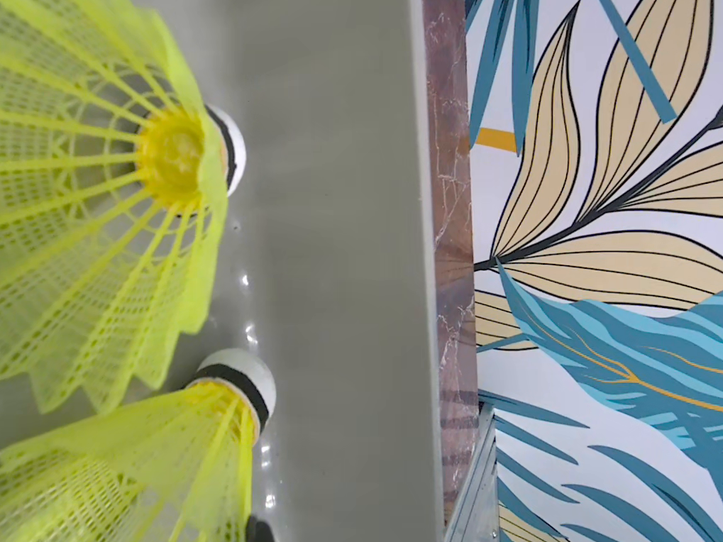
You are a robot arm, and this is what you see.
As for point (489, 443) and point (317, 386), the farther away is point (489, 443).
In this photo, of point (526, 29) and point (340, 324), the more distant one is point (526, 29).
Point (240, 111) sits 14.3 cm from the camera.
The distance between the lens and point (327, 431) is 16.9 cm.
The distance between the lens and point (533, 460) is 61.6 cm.
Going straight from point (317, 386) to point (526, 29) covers 41.7 cm.
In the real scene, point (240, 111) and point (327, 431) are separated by 10.5 cm, point to point.
